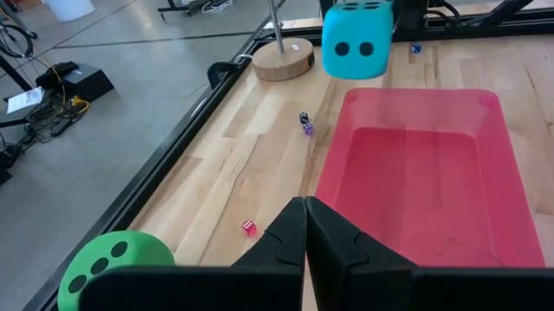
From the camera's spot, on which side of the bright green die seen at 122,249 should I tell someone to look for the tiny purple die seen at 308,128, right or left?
right
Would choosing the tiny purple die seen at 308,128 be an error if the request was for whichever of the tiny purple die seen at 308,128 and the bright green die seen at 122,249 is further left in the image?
yes
